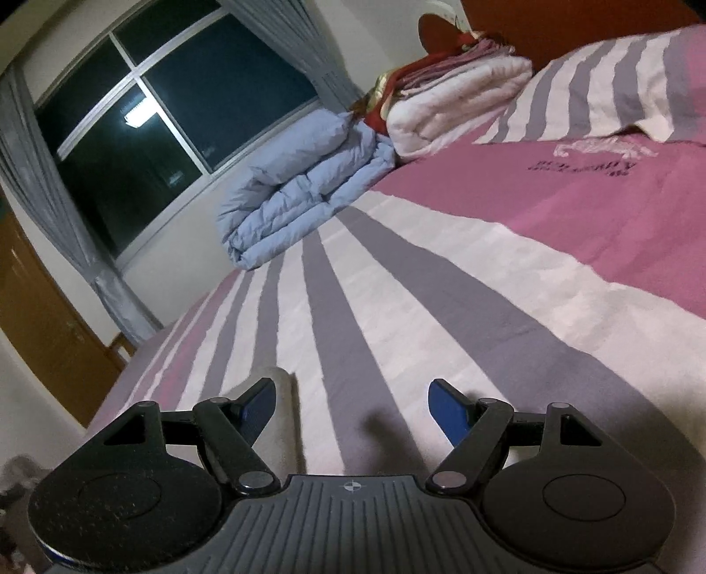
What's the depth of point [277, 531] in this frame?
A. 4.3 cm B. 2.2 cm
A. 4.3 cm
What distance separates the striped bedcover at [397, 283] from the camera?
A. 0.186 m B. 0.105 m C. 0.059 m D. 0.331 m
D. 0.331 m
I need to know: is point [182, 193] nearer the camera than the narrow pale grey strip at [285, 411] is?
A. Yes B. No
B. No
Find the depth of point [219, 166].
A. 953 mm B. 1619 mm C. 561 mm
B. 1619 mm
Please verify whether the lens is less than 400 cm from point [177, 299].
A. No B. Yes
B. Yes
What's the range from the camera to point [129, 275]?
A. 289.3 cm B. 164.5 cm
B. 164.5 cm
